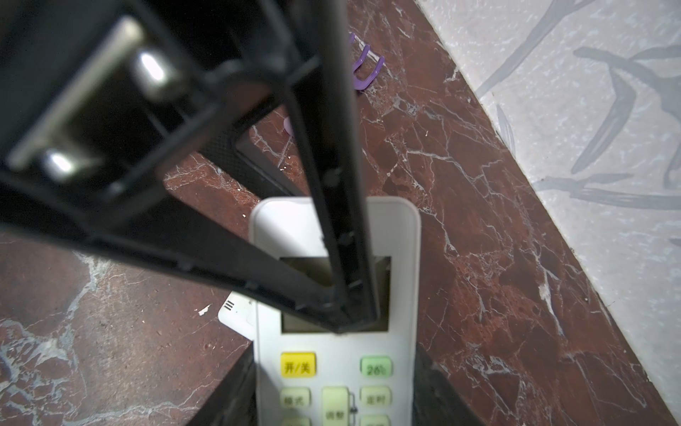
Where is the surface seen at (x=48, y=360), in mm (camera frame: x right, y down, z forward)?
(-229, 110, 192)

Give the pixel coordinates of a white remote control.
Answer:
(335, 368)

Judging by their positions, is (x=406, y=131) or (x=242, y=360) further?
(x=406, y=131)

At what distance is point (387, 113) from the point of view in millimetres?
385

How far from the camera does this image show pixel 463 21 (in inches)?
19.02

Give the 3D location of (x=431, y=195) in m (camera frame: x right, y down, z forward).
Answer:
(0.146, -0.026, 0.352)

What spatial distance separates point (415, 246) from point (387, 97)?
377 millimetres

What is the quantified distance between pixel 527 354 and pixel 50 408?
19.12 inches

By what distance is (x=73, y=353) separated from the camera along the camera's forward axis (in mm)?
198

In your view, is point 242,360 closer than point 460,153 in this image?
Yes

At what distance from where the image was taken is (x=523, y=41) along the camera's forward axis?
0.409 meters

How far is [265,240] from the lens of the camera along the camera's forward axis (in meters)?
0.075

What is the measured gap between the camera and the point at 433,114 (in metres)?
0.412

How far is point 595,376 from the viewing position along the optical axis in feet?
1.062

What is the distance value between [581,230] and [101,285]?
65.7 centimetres

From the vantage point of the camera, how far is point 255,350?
0.264 ft

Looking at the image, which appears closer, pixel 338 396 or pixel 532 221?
pixel 338 396

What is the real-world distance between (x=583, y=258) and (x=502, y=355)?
0.856 feet
